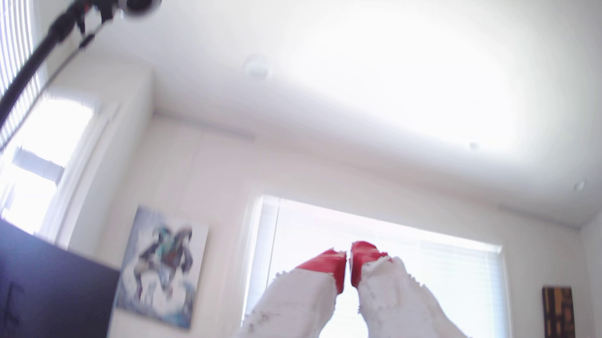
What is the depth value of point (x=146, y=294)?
It's 184.4 cm away.
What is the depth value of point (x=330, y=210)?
It's 237.1 cm away.
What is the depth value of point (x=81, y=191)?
It's 166.7 cm away.
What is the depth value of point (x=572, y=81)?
It's 157.9 cm away.
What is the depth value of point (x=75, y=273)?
It's 92.1 cm away.
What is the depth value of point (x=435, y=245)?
It's 238.6 cm away.
